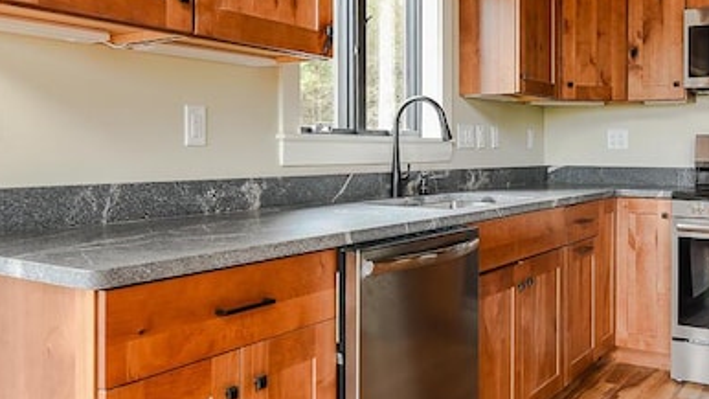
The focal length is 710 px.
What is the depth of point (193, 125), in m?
2.11
